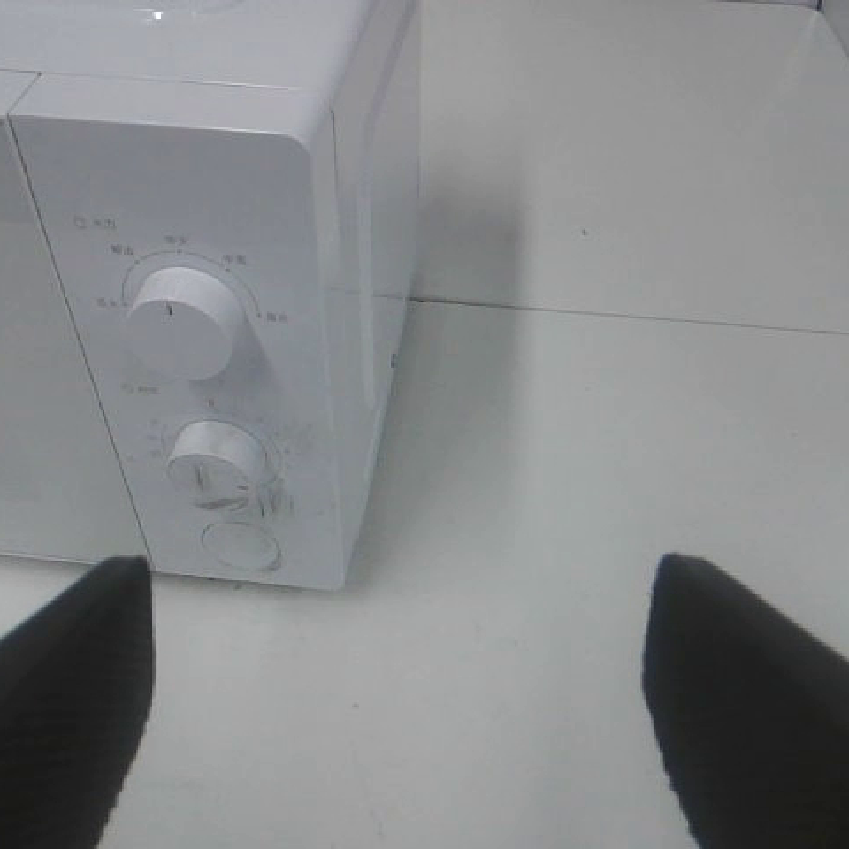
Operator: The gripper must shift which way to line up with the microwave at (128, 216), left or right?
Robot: left
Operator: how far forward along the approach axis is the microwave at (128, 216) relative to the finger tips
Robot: ~7.6 inches
